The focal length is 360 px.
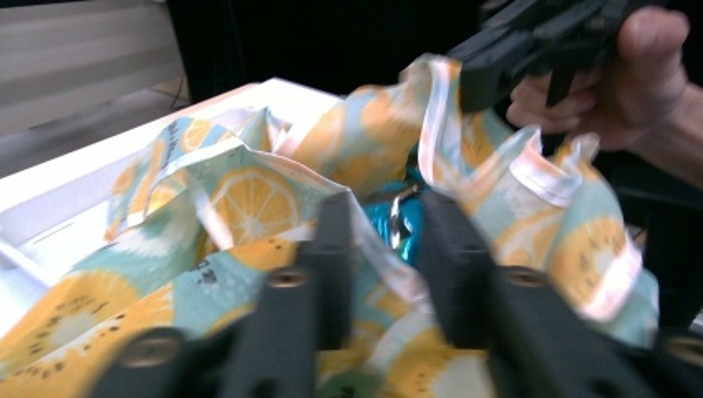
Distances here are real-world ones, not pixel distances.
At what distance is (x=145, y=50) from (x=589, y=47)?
1.602 m

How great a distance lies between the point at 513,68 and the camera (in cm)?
16.4

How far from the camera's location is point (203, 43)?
4.259ft

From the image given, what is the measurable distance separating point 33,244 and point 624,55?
466mm

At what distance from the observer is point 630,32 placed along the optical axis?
176 mm

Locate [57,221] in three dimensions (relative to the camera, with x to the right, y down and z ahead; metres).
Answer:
(-0.284, 0.021, 0.344)

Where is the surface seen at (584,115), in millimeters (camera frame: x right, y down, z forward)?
(155, -56, 237)

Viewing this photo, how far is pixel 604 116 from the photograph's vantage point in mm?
238

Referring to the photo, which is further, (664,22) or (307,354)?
(664,22)

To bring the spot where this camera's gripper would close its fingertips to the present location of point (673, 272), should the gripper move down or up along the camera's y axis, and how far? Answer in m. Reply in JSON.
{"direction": "down", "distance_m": 0.084}

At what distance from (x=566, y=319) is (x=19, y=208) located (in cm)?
41.7

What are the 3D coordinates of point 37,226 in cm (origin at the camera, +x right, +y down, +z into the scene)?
(-29.1, 2.5, 33.0)

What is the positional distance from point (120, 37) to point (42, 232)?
4.189 feet

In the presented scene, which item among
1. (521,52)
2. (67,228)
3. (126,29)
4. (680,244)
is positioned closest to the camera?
(521,52)

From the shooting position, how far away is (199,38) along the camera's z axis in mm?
1288

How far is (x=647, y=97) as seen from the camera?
0.697 ft

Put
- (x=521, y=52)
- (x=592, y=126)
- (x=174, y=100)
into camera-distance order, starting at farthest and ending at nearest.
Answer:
(x=174, y=100) > (x=592, y=126) > (x=521, y=52)

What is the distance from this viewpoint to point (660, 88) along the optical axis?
205 millimetres

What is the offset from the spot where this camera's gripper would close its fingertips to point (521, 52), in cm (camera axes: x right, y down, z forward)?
(6.9, -7.6, 5.3)

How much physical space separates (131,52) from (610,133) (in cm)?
159.1

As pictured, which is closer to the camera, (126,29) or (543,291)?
(543,291)

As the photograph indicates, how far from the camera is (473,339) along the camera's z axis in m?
0.081

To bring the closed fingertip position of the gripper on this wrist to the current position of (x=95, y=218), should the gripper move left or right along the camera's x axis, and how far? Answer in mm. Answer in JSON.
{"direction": "left", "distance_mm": 267}

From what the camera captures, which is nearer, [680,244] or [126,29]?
[680,244]

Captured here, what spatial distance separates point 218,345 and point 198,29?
4.774ft

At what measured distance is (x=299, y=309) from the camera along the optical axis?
0.063 meters

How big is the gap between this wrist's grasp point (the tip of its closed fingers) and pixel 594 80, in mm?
182
